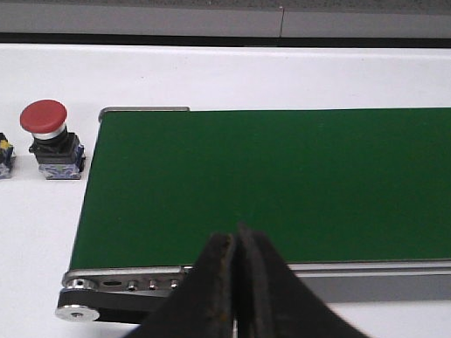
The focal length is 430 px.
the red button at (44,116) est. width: 3.8 cm
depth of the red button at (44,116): 36.6 cm
